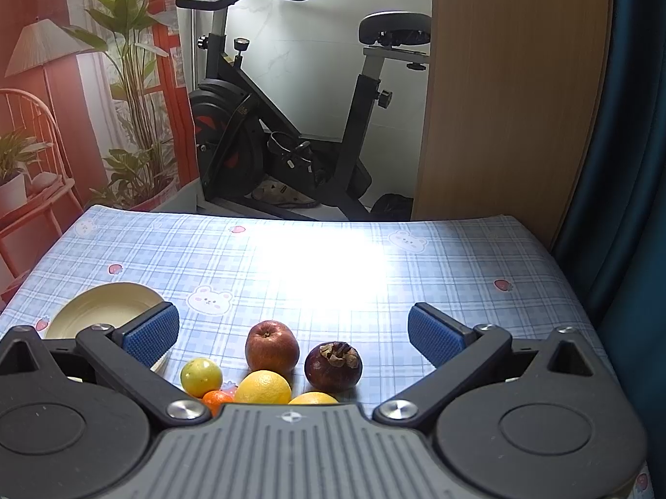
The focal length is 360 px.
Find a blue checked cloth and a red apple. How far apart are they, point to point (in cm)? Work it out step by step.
Blue checked cloth: at (349, 282), depth ≈ 50.7 cm
Red apple: at (271, 344), depth ≈ 35.9 cm
Offset in the image plane ≈ 11.0 cm
Depth offset = 50.7 - 35.9 = 14.8 cm
Total distance = √(offset in the image plane² + depth offset²) = √(11.0² + 14.8²) = 18.4 cm
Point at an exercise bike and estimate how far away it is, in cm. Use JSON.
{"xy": [246, 140], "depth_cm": 130.5}
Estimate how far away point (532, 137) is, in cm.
51.0
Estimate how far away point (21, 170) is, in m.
0.79
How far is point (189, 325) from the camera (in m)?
0.46
